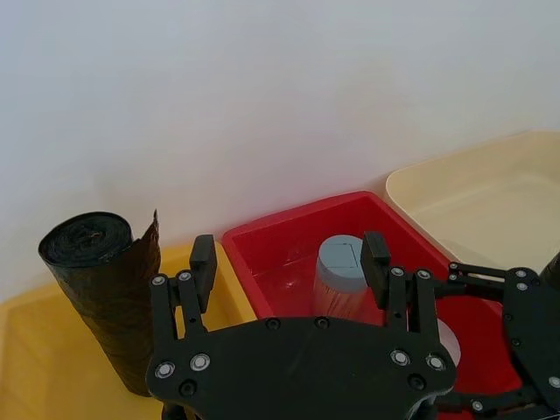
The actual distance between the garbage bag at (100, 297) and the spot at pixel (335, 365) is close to 15.2 cm.
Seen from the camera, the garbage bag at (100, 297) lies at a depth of 19.3 cm.
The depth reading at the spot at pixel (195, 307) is 13.2 cm.
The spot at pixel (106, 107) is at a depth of 24.2 cm.
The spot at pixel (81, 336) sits 31.3 cm from the camera.
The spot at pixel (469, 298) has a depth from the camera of 29.0 cm.
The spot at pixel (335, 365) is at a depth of 9.5 cm.
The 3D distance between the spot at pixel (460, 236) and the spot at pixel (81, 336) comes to 44.0 cm.
